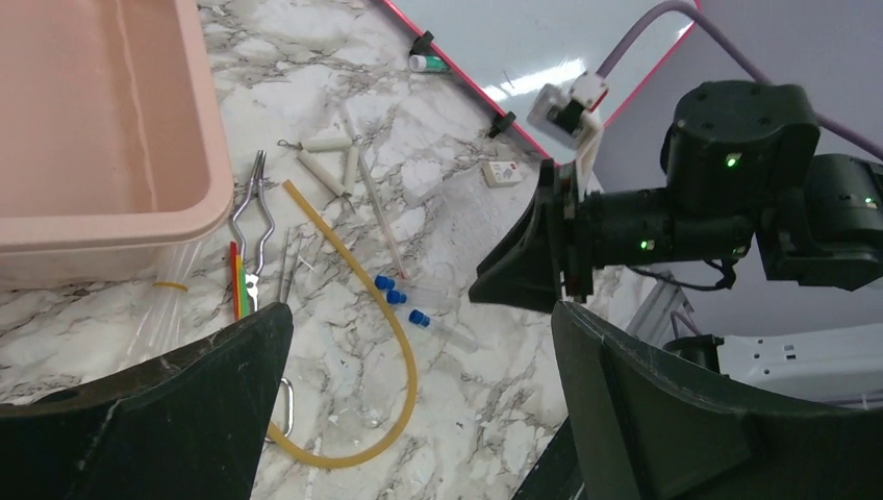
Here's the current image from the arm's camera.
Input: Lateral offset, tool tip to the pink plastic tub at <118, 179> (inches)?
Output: 9.1 left
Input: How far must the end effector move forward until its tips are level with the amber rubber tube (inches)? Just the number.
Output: 0.8
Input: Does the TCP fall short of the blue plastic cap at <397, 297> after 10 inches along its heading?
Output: No
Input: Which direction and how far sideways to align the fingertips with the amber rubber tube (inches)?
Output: 3.9 left
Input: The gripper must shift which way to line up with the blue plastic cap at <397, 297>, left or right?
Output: left
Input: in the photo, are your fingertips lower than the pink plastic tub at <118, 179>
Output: Yes
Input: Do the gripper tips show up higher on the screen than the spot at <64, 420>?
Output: Yes
